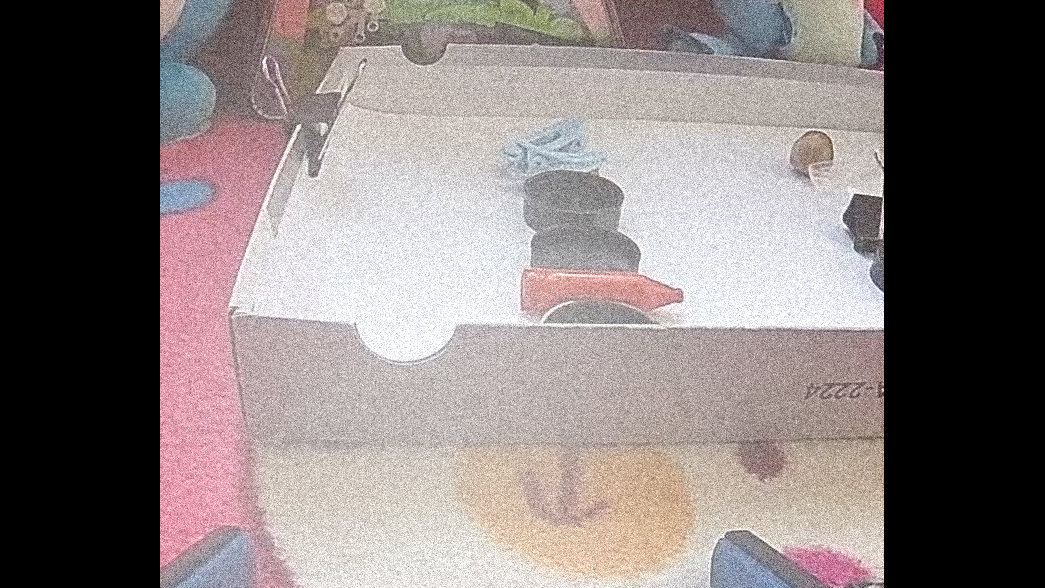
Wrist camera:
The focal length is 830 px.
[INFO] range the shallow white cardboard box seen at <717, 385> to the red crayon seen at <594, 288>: 0.058 m
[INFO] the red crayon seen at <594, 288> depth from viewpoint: 0.230 m
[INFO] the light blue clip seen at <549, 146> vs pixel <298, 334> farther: the light blue clip seen at <549, 146>
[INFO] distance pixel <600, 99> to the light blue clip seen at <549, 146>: 0.075 m
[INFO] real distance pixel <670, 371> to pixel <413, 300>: 0.085 m
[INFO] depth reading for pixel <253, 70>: 0.364 m
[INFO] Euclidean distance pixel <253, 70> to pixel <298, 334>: 0.241 m
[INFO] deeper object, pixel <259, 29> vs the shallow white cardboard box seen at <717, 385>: pixel <259, 29>
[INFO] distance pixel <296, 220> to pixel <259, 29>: 0.165 m
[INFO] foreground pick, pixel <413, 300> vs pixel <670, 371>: pixel <670, 371>
